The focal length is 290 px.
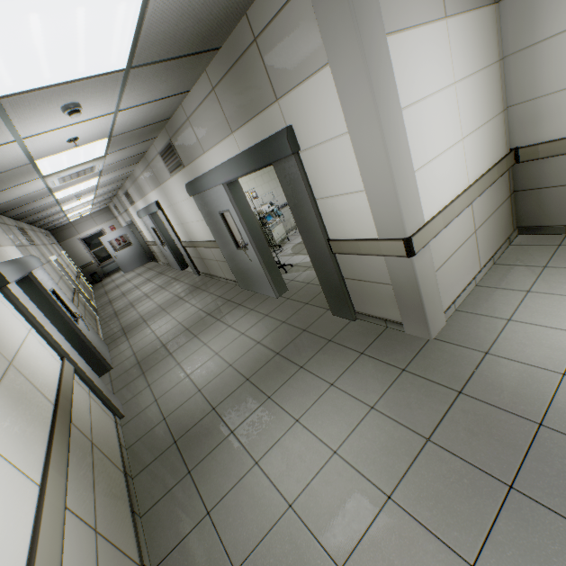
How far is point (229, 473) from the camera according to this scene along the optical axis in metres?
2.51

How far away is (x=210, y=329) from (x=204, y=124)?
3247 mm

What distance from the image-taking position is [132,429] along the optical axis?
3567mm

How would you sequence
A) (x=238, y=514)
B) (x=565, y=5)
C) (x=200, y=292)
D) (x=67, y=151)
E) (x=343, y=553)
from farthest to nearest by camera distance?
(x=200, y=292) > (x=67, y=151) > (x=565, y=5) > (x=238, y=514) > (x=343, y=553)

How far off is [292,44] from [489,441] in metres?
3.29

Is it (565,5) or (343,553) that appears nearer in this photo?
(343,553)

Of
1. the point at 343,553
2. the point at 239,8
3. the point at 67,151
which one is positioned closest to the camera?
the point at 343,553

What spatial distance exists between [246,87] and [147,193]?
633cm

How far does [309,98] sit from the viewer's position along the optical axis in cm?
248

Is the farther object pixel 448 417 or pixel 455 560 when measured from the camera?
pixel 448 417

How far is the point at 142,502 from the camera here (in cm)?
261

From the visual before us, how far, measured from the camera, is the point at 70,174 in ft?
15.9

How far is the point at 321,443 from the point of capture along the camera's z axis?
7.95ft

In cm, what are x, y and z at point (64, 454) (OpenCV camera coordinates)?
(-150, 118, 196)

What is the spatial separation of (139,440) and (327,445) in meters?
2.31

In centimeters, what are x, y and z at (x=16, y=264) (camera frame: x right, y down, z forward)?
(-354, -25, 381)

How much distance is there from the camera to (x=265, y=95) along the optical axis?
2.83m

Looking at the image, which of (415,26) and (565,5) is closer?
(415,26)

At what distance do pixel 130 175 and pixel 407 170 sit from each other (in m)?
8.47

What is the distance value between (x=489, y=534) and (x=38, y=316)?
4.46 meters

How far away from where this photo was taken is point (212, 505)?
91.5 inches

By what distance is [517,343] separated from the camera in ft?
8.25

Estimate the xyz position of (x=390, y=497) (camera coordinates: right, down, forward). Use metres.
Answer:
(0.71, 1.41, 1.90)
